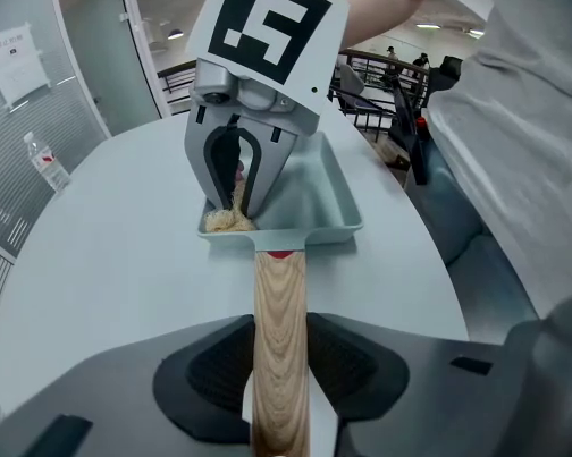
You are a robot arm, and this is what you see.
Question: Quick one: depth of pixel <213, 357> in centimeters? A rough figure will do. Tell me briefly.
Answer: Close to 6 cm.

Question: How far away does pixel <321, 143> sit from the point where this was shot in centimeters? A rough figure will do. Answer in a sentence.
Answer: The camera is 26 cm from pixel <321, 143>.

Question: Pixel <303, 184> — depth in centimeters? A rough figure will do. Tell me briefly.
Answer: Approximately 24 cm.

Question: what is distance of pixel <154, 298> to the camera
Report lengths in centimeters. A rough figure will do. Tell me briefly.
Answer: 15 cm from the camera.

